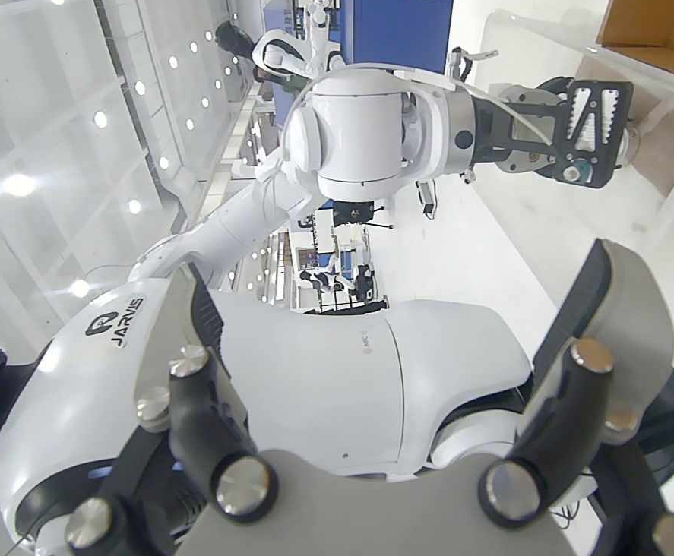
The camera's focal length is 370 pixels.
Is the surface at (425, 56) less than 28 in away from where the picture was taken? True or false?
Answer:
False.
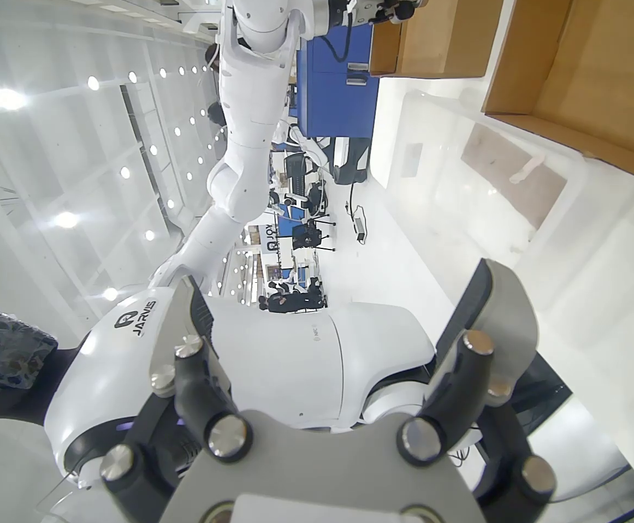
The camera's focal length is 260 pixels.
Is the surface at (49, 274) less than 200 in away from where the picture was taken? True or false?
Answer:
True.
